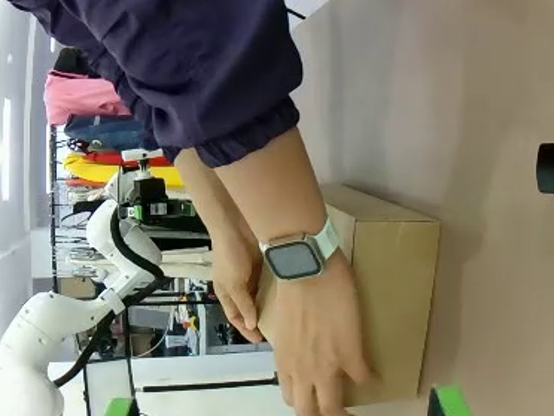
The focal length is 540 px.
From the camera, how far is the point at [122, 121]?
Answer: Approximately 2120 millimeters.
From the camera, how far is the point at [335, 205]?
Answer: Approximately 519 millimeters.
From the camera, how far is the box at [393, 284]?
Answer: Approximately 461 millimeters.
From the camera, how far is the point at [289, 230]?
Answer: Approximately 408 millimeters.
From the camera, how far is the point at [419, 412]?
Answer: Approximately 492 millimeters.
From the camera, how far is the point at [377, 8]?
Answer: Approximately 573 millimeters.
